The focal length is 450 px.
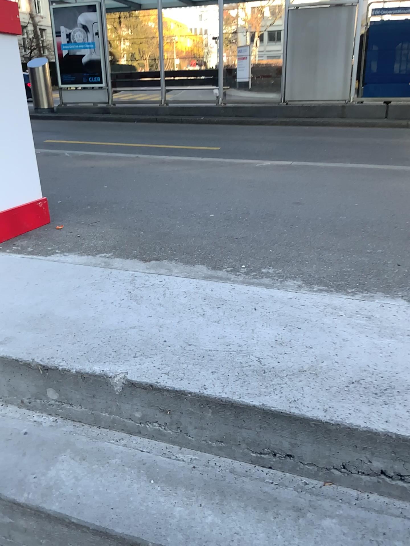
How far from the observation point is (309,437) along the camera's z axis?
1.05 metres

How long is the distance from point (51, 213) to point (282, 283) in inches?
63.4

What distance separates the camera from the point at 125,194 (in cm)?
317

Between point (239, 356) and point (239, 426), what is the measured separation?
0.21m

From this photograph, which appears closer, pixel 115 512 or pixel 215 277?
pixel 115 512

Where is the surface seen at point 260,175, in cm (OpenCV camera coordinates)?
(47, -77, 379)

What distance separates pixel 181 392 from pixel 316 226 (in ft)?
5.07

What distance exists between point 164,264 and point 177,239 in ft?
1.20

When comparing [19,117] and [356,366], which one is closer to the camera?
[356,366]

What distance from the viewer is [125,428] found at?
48.2 inches

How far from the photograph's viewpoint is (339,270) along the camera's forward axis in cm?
184

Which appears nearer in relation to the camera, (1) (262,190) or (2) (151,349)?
(2) (151,349)

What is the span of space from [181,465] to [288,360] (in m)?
0.38

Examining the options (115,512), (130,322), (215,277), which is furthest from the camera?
(215,277)

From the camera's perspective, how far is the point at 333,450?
1036 mm

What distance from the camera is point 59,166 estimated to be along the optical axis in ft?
13.9

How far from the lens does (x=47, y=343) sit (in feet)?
4.40

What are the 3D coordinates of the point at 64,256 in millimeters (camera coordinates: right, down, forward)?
(-626, -50, 2031)

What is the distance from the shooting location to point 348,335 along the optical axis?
135 centimetres

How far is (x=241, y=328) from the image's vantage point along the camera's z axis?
4.57 ft

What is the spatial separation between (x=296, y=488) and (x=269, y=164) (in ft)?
11.7

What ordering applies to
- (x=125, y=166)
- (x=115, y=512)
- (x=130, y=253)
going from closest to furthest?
(x=115, y=512)
(x=130, y=253)
(x=125, y=166)

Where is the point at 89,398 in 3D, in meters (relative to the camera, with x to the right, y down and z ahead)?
(-0.31, 0.36, 1.25)
